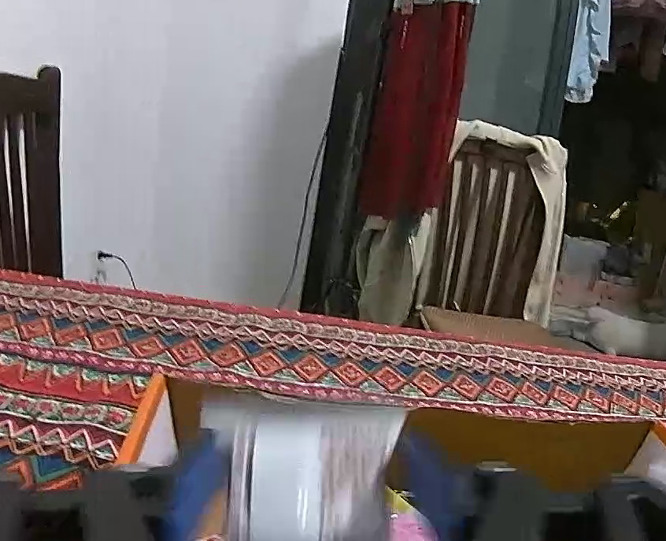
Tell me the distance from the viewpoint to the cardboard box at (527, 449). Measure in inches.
13.6
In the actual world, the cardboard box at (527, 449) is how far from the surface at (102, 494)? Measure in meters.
0.313
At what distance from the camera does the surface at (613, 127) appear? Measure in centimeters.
341.0
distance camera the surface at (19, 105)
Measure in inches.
35.1
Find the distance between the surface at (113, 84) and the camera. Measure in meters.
1.384
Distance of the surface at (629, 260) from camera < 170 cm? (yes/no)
no
